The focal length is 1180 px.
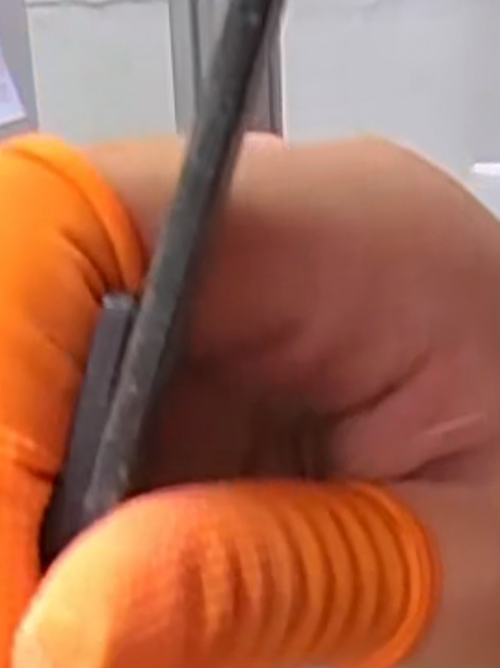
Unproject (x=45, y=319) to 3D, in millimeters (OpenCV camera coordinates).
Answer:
(-19, -1, 109)

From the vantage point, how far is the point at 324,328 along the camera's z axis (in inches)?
4.98

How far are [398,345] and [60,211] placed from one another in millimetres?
41

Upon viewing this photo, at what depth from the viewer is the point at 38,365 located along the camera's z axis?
10.9 centimetres

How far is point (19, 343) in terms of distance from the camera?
4.26 inches

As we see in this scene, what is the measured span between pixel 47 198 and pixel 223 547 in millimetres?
37

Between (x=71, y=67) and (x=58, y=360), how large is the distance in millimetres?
680

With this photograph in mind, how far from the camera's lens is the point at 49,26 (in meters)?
0.736

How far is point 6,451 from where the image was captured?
0.347ft

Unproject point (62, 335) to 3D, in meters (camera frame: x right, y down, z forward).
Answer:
(-0.018, 0.000, 0.110)

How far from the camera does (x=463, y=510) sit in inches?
5.46

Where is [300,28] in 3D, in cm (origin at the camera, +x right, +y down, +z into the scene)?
(2.6, -15.8, 63.4)

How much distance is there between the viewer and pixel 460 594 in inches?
5.20

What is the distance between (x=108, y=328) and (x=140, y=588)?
0.082 feet

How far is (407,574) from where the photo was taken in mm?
127

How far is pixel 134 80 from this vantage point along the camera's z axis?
765 mm
